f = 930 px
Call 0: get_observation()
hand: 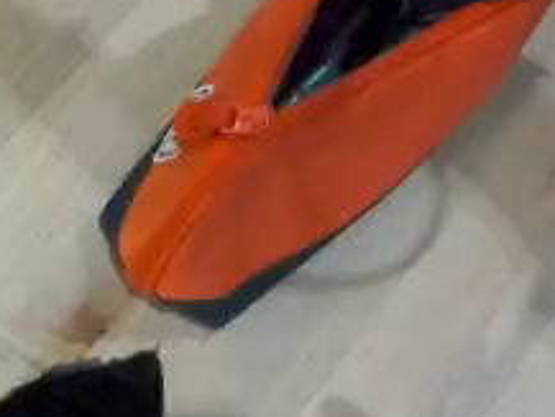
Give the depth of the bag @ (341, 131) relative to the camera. 37 cm
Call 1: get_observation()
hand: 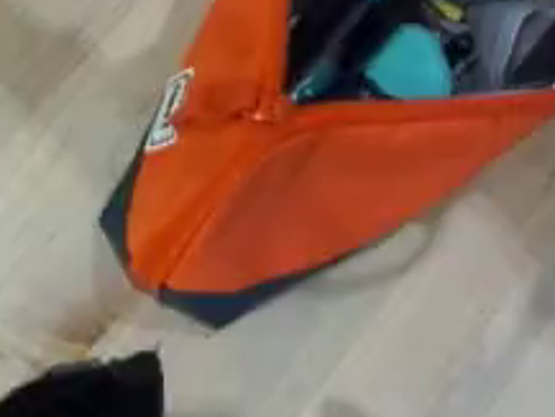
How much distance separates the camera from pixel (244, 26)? 37 cm
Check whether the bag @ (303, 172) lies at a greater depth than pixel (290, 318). No
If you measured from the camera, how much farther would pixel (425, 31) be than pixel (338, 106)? 11 cm
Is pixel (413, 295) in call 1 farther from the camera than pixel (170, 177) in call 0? Yes
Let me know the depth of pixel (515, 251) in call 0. 47 cm
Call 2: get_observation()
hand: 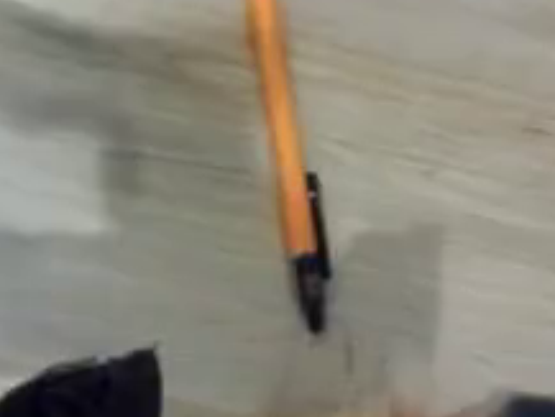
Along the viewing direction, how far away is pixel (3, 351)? 36 cm
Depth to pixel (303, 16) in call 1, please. 43 cm
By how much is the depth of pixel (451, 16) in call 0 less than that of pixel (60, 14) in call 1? 7 cm
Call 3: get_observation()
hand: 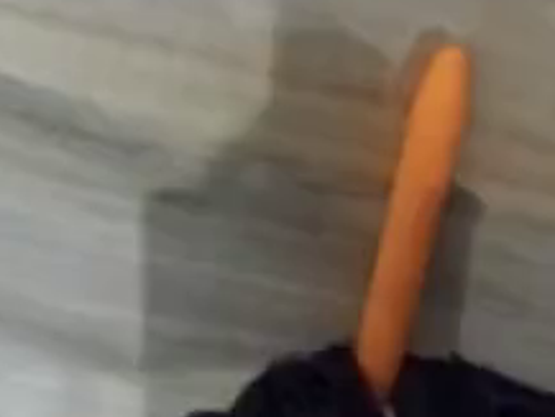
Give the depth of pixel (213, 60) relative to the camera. 18 cm
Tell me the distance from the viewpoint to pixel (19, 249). 19 cm
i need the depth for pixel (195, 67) 18 cm
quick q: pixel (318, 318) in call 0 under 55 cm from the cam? Yes
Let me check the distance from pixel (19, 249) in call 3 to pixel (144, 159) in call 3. 3 cm
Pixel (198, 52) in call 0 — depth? 46 cm
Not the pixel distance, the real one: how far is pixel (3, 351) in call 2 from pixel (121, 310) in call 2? 5 cm
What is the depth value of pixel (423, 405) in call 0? 43 cm
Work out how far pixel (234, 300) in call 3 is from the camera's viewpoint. 20 cm
